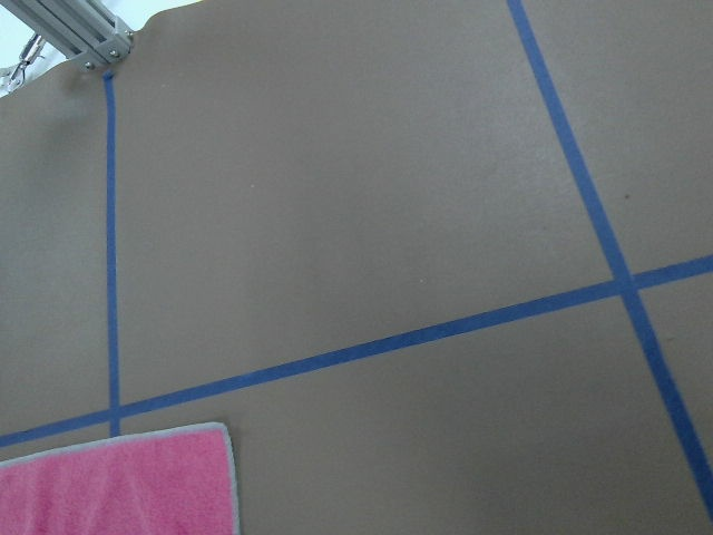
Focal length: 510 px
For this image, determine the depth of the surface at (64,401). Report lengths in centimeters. It's roughly 43.9 centimeters from the lens.
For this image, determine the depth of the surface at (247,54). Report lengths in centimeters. It's roughly 49.2 centimeters from the lens.
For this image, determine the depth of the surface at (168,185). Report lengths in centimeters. It's roughly 47.5 centimeters from the lens.
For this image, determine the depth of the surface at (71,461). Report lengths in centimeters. It's roughly 41.7 centimeters from the lens.
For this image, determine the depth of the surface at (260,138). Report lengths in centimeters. It's roughly 45.6 centimeters from the lens.
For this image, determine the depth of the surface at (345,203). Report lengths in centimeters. It's roughly 40.6 centimeters from the lens.
